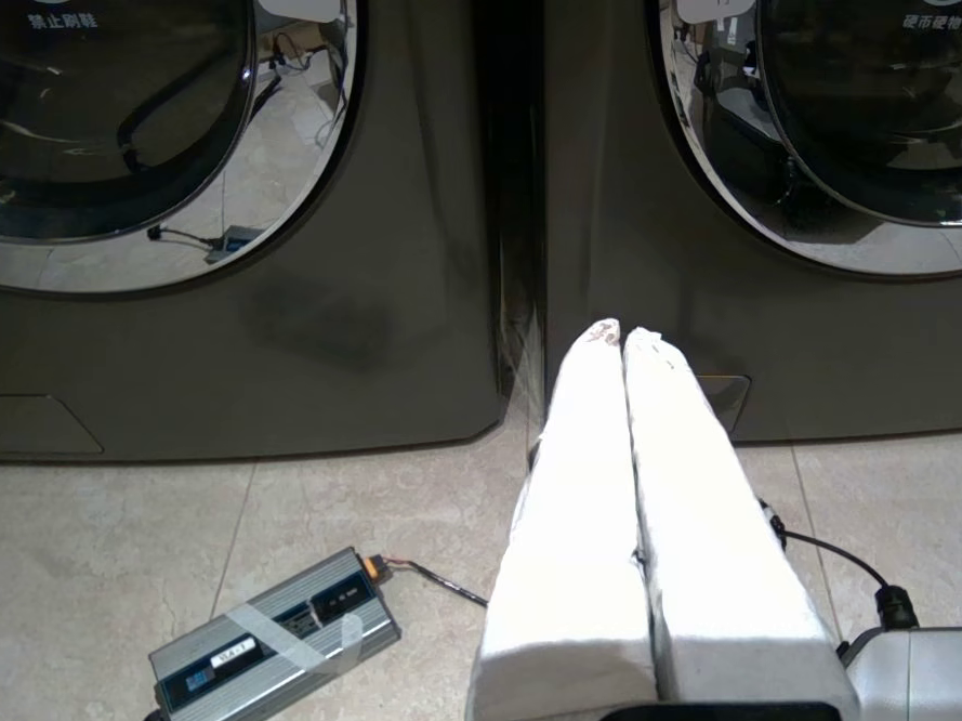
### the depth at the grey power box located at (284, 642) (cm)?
68.1 cm.

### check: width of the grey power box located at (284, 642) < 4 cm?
No.

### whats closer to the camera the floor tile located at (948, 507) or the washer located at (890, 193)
The washer.

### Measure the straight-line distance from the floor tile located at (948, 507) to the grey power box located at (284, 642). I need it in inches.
29.7 in.

